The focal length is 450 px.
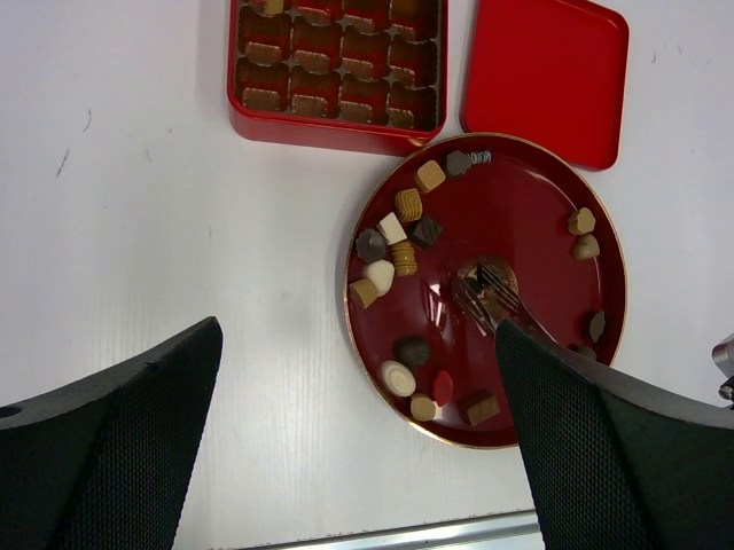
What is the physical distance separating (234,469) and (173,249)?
0.196m

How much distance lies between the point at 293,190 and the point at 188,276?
0.119 metres

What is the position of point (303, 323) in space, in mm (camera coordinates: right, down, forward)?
(-59, 42, 407)

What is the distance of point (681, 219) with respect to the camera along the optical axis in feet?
1.718

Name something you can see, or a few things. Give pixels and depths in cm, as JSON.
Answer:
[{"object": "round red plate", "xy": [539, 218], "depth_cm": 47.1}, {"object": "chocolate", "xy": [405, 259], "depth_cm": 41.5}, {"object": "red grid box", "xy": [338, 63], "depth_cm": 41.9}]

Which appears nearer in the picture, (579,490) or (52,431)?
(52,431)

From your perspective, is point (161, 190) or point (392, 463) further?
point (392, 463)

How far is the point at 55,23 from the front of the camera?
14.44 inches

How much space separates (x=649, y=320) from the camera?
0.505 m

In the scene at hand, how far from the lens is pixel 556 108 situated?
48.4 cm

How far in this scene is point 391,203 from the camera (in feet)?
1.382

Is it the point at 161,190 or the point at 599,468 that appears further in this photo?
the point at 161,190

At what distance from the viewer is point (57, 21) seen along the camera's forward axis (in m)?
0.367

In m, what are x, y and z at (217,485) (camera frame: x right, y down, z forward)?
(-0.129, 0.178, 0.382)

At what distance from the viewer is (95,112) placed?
37.1cm

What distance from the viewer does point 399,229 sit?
403 millimetres

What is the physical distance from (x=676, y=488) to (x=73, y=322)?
0.408m

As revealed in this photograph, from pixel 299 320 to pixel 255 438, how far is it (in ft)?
0.359
